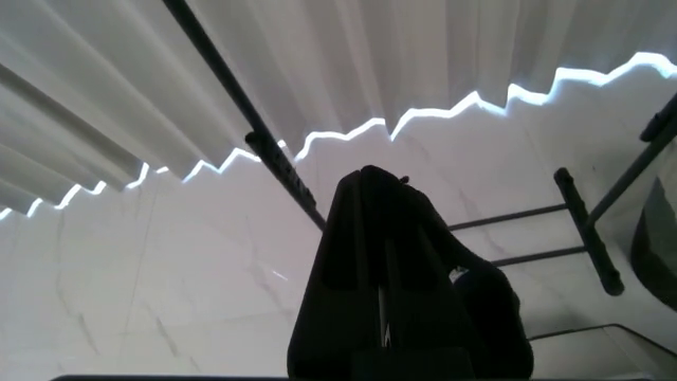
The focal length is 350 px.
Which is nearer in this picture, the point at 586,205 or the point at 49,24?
the point at 49,24

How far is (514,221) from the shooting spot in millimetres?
1105

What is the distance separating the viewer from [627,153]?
3.674 ft

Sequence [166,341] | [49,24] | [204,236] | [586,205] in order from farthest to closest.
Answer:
1. [204,236]
2. [166,341]
3. [586,205]
4. [49,24]

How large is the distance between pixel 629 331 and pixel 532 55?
2.963ft

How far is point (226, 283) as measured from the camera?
4.141 feet

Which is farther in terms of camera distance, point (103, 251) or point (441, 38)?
point (103, 251)

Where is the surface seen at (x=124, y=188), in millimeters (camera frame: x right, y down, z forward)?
(-985, -15, 1591)

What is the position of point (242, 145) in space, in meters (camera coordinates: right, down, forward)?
(-0.398, -0.198, 1.467)

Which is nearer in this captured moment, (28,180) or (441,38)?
(441,38)

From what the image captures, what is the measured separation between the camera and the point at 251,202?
1392 millimetres

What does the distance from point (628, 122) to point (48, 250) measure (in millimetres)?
2384

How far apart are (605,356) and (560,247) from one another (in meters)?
0.422

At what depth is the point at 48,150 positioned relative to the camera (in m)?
1.375

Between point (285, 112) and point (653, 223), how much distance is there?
1138 millimetres

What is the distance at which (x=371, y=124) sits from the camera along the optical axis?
140.4 centimetres

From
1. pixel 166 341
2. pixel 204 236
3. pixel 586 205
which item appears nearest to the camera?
pixel 586 205

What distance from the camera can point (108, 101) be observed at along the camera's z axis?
46.42 inches

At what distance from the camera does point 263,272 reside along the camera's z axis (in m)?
1.246

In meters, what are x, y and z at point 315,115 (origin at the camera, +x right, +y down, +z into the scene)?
(-0.081, -0.303, 1.371)

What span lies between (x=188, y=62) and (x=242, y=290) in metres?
0.789

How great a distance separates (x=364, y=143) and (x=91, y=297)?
126.2 centimetres

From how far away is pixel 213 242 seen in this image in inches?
53.25
